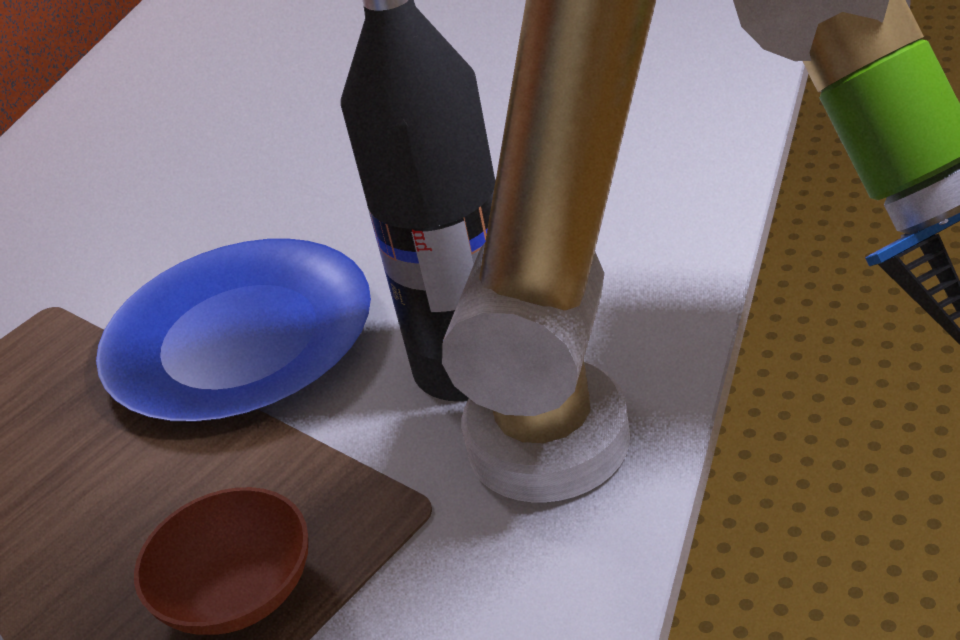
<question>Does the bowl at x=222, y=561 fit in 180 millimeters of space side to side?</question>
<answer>yes</answer>
